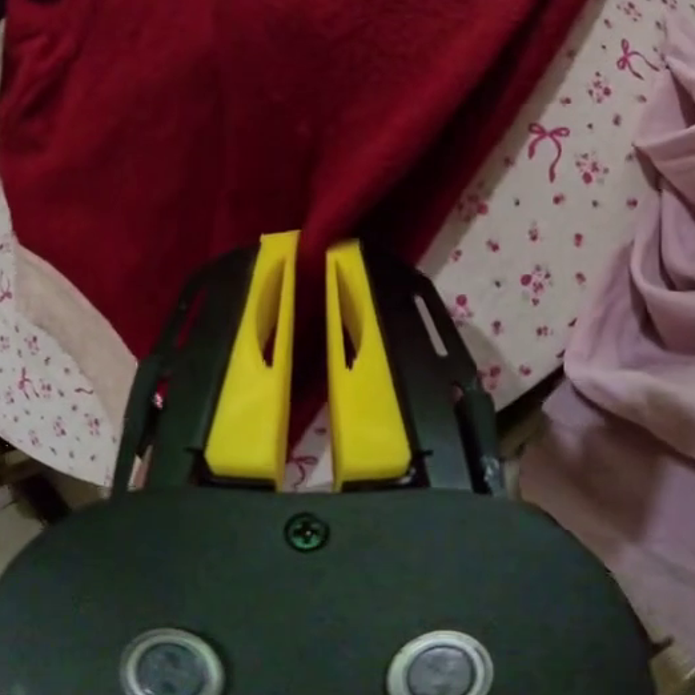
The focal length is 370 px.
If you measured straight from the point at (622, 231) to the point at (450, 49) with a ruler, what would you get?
Taking depth into account, the point at (622, 231) and the point at (450, 49) are 162 millimetres apart.
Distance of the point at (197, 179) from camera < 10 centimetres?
no
